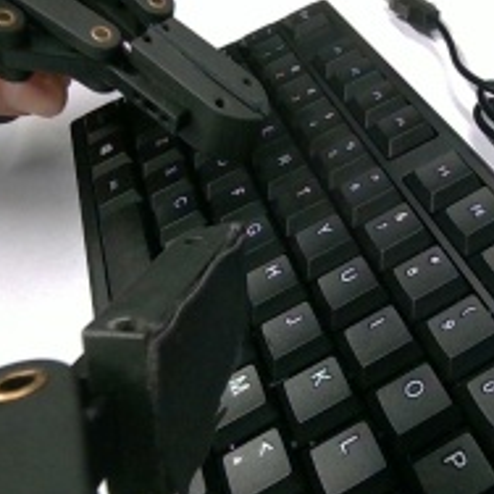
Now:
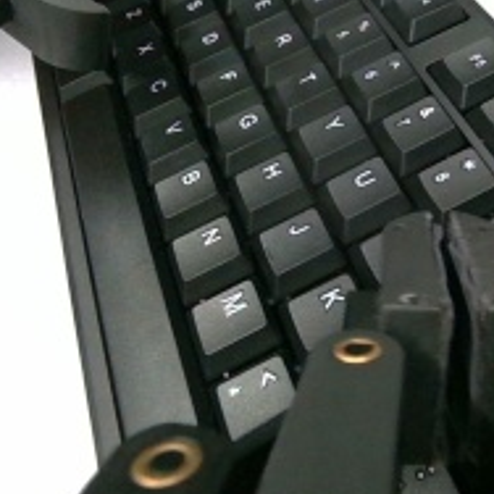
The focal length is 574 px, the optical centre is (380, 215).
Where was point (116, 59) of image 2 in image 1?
[146, 179]
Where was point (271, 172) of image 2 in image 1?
[272, 271]
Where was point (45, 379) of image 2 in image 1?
hidden
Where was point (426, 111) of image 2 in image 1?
[401, 216]
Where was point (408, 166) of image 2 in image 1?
[385, 263]
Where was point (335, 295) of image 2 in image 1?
[323, 374]
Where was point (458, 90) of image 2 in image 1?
[427, 197]
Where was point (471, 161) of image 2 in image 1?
[437, 257]
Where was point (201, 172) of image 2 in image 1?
hidden
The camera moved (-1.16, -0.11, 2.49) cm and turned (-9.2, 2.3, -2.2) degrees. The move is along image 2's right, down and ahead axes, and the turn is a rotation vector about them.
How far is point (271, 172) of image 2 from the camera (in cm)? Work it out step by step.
Same point in image 1: (272, 271)
Lens distortion: small
Without the rotation = (272, 271) rotated by (9.2, -2.3, 2.2) degrees = (248, 174)
Parallax in x = 248 - 271 = -23 px
Pixels from centre = 248 - 380 = -132 px
Depth = (focal length × move right - pixels from centre × move ahead) / parallax = (574 × (-1.16) - (-132) × 2.49) / (-23) = (-665.84 - (-328.68)) / (-23) = -337.16 / (-23) = 14.7 cm
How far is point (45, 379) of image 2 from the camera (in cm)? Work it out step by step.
Same point in image 1: hidden, so can't triangulate
Estimated depth ≈ 14.1 cm
